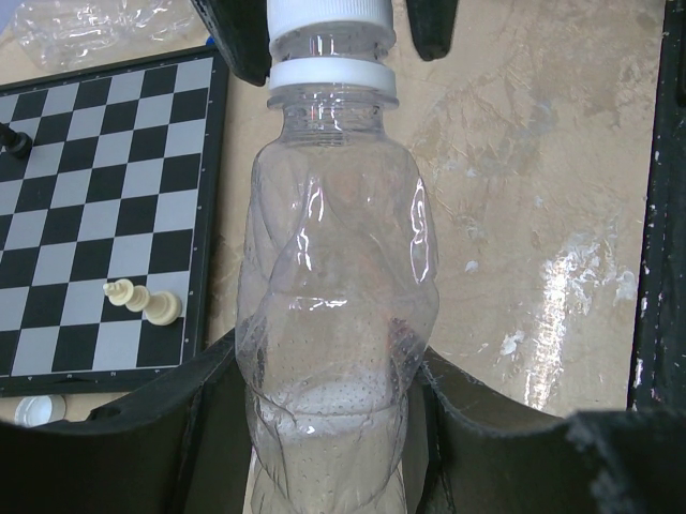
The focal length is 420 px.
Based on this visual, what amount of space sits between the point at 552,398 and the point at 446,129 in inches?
8.50

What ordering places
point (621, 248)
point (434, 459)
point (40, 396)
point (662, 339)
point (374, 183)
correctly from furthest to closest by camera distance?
point (40, 396) → point (621, 248) → point (662, 339) → point (374, 183) → point (434, 459)

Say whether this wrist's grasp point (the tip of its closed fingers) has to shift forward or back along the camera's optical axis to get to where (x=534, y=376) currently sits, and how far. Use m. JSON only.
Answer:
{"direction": "forward", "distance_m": 0.118}

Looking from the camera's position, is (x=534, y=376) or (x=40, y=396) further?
(x=40, y=396)

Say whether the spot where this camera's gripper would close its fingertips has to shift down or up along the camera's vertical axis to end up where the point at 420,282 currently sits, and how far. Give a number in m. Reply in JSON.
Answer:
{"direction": "up", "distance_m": 0.019}

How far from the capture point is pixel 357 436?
8.8 centimetres

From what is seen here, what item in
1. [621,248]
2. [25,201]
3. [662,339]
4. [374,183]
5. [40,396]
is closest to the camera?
[374,183]

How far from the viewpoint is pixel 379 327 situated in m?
0.088

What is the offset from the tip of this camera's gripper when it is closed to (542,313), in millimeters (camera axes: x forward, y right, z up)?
(130, 137, -11)

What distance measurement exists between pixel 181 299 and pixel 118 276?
61 millimetres

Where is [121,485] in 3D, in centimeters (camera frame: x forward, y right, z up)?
(5.4, -3.0, -3.0)

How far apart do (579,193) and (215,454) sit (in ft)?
0.992

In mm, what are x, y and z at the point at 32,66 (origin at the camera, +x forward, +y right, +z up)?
(466, -357, 218)

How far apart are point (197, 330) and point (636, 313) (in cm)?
29.6

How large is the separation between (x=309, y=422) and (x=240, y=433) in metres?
0.034

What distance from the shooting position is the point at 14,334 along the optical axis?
0.325 metres

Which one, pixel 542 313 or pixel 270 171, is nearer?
pixel 270 171

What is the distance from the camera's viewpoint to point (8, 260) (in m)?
0.351

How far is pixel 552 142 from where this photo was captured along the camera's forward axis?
319mm

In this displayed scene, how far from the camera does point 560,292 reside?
0.281 m

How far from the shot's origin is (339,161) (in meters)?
0.091

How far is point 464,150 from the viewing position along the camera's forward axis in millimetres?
331

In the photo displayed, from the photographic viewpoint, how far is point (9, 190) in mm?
379

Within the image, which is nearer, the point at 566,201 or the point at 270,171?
the point at 270,171

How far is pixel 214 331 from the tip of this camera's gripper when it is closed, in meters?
0.195

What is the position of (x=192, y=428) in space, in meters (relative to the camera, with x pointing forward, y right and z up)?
(0.077, -0.029, -0.031)

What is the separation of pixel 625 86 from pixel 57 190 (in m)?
0.485
